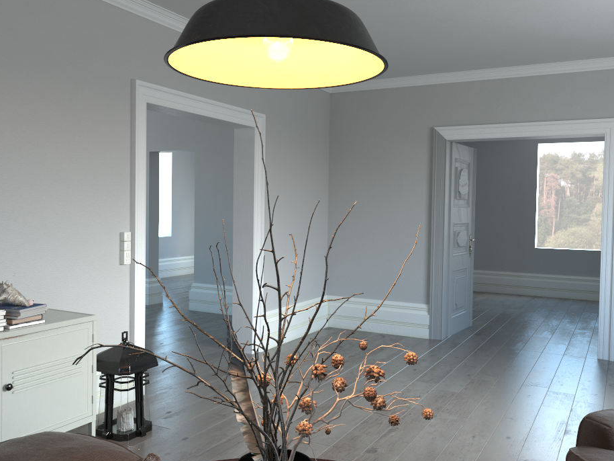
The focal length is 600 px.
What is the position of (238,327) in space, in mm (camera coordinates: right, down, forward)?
(-635, 900, 5528)

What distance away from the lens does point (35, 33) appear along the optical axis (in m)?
3.39

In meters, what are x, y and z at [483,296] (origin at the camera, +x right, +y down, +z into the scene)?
(2.77, 1.04, 9.35)

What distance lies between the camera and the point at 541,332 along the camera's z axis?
21.8 feet

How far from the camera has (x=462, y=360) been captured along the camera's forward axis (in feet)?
17.6

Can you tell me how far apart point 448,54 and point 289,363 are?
4580mm

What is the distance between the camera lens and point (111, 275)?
3958 millimetres

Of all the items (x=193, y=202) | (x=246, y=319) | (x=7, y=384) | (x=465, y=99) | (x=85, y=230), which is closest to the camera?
(x=7, y=384)

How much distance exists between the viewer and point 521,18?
4.29 m

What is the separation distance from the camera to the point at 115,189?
3.96 metres

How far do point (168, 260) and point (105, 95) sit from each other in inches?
303

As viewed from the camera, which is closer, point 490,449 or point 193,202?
point 490,449

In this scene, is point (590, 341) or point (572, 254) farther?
point (572, 254)

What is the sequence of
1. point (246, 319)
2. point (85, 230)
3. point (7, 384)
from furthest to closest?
point (246, 319) → point (85, 230) → point (7, 384)

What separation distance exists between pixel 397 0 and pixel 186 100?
5.62 feet

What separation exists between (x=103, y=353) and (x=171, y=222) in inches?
318

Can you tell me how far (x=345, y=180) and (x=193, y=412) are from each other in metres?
3.50

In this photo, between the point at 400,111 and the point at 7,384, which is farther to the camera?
the point at 400,111

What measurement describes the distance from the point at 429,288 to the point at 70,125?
398 centimetres

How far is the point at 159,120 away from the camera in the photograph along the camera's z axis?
313 inches

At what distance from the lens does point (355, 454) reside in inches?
129

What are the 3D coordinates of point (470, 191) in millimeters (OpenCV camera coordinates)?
(1875, -442, 6811)

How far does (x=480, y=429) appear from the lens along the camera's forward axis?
3.68 metres
